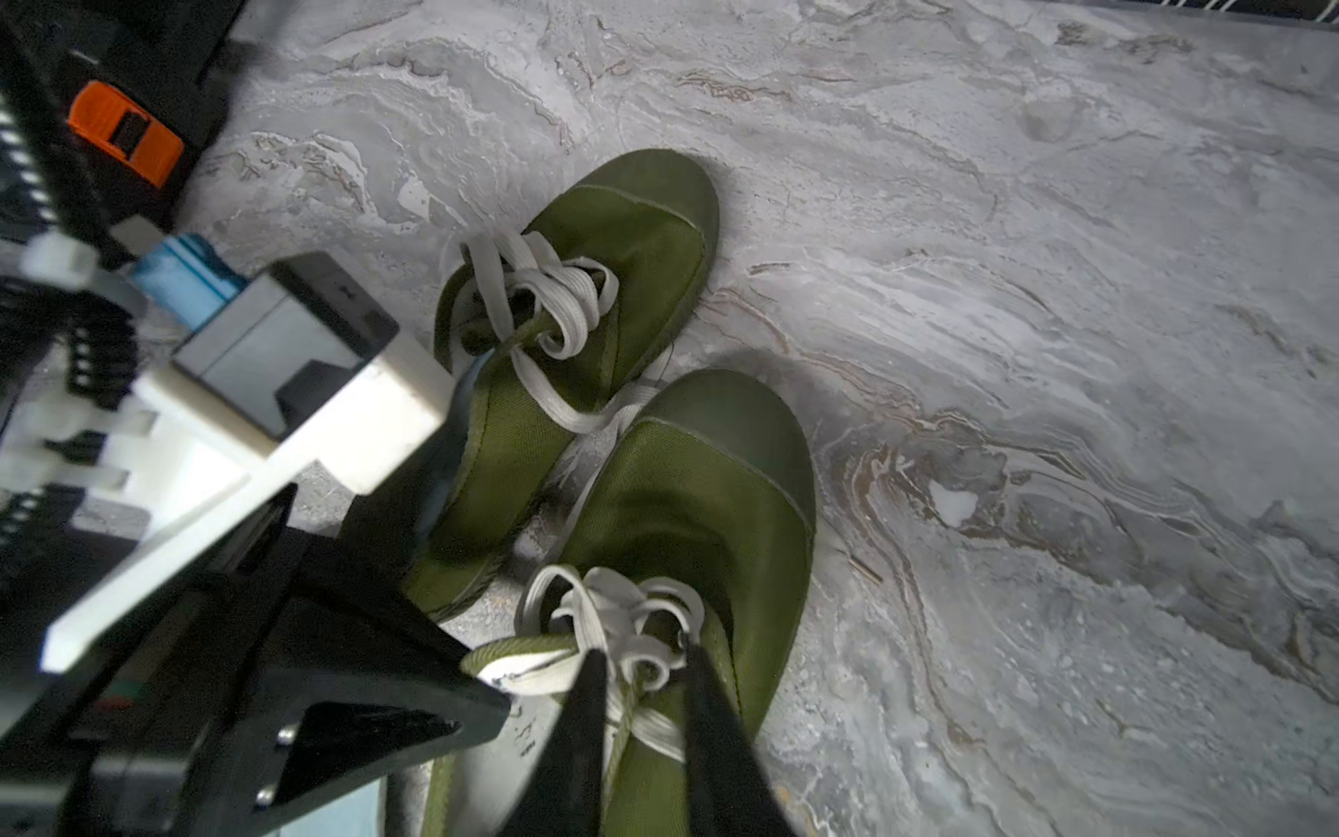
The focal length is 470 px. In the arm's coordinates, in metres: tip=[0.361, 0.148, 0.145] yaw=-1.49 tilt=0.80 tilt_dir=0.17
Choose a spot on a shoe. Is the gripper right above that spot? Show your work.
Shoe: at (597, 283)
Where the gripper would land: (676, 622)
Gap right in the picture ≈ -0.030 m
Gap up in the picture ≈ 0.130 m
Picture right, in the arm's axes = (cos(yaw), sin(yaw)) = (cos(-1.49), sin(-1.49)) = (0.081, -0.997)
Picture up, in the arm's axes = (-sin(yaw), cos(yaw)) = (0.997, 0.081)
Move = gap right × picture right + gap up × picture up = -0.030 × (0.081, -0.997) + 0.130 × (0.997, 0.081) = (0.127, 0.040) m
Goal = tip + move = (0.361, 0.148) + (0.127, 0.040) = (0.488, 0.188) m
Length of the move = √(0.127² + 0.040²) = 0.133 m
Lined up (within 0.02 m)? 0.133 ≥ 0.02, so no
